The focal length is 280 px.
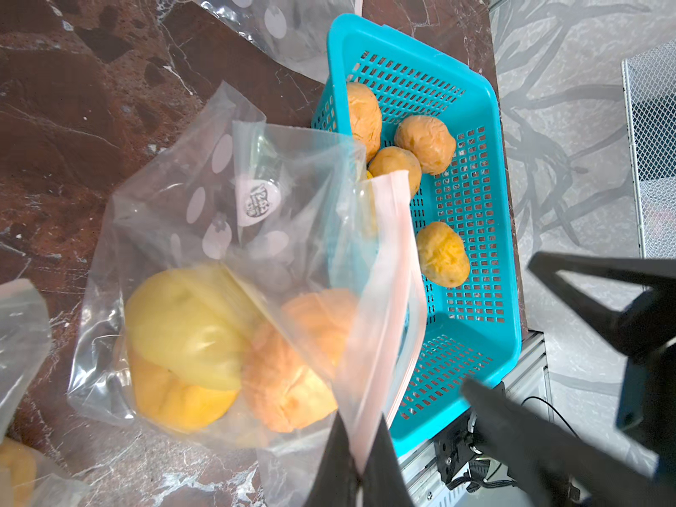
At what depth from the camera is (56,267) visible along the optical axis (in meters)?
0.214

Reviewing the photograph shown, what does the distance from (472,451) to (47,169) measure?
594 millimetres

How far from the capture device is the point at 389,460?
0.067 meters

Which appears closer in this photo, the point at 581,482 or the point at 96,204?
the point at 581,482

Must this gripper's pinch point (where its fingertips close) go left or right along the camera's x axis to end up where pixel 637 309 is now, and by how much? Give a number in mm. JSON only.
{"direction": "right", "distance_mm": 164}

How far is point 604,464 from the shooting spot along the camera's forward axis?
88mm

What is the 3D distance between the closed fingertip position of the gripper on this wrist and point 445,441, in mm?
411

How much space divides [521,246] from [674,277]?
1.940ft

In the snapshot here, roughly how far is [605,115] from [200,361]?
73.2 cm

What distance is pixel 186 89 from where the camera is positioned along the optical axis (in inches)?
10.30

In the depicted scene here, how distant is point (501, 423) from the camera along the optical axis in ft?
0.375

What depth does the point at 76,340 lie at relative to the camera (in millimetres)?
218

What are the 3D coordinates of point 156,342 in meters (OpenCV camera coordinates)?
(-0.105, 0.049, 0.175)

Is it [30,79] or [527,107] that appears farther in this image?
[527,107]

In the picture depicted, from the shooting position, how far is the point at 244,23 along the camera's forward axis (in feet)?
0.917

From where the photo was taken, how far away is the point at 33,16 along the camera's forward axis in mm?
214

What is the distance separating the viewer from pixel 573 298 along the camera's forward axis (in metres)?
0.167

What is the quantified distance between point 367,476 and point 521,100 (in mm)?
772

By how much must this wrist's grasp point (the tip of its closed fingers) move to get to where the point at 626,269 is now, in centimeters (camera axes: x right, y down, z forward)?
(14.8, -4.2, 4.5)

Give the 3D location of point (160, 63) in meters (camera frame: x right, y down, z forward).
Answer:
(-0.149, -0.151, 0.252)

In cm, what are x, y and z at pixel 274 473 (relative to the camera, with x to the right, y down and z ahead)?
(-6.1, 20.2, 28.6)

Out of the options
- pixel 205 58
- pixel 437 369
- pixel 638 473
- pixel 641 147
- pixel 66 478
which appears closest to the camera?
pixel 638 473

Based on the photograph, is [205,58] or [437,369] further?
[437,369]

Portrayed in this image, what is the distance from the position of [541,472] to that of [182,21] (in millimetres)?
386

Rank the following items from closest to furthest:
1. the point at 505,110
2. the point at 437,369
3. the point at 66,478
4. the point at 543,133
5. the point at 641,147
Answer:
the point at 66,478, the point at 437,369, the point at 641,147, the point at 543,133, the point at 505,110

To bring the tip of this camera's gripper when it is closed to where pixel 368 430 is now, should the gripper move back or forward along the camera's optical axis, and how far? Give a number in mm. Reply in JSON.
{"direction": "back", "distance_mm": 19}

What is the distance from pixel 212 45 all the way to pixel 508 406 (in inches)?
13.63
